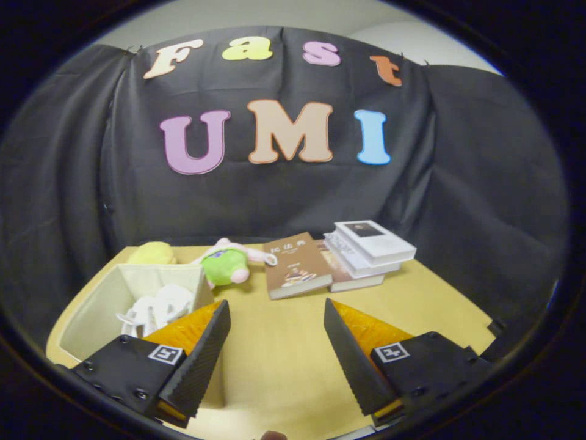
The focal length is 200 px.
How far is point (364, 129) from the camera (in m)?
0.747
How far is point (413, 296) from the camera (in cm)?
43.9
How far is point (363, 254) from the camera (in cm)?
52.2
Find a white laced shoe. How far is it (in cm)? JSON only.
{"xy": [158, 308], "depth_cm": 27.2}
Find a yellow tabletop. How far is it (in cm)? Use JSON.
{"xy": [277, 342], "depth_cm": 34.0}
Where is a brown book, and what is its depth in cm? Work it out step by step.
Pixel: (295, 267)
Edge pixels: (266, 273), (324, 257)
Apparent size = sqrt((324 - 266)^2 + (273 - 257)^2) = 60 px
Real size ≈ 16.4 cm
Distance from the camera = focal length * real size / apparent size = 200 * 16.4 / 60 = 54.7 cm
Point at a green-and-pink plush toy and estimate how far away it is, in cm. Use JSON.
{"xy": [225, 266], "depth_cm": 46.2}
